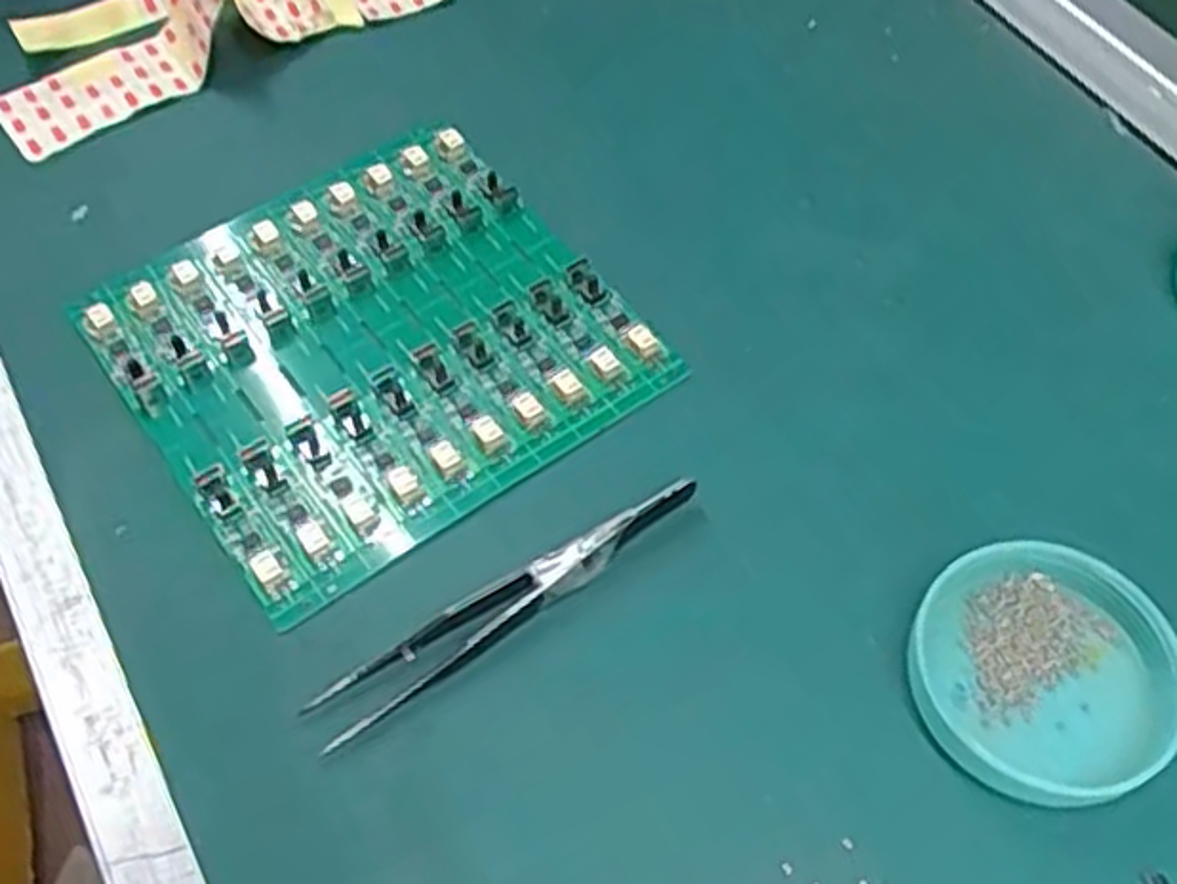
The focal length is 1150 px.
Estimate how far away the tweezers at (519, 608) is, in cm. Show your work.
Edge pixels: (346, 729), (685, 503)
Real size across the line of sight: about 10.6 cm
Size in the image = sqrt((685 - 346)^2 + (729 - 503)^2) = 407 px
Depth = focal length * real size / size in the image = 1150 * 10.6 / 407 = 30.0 cm
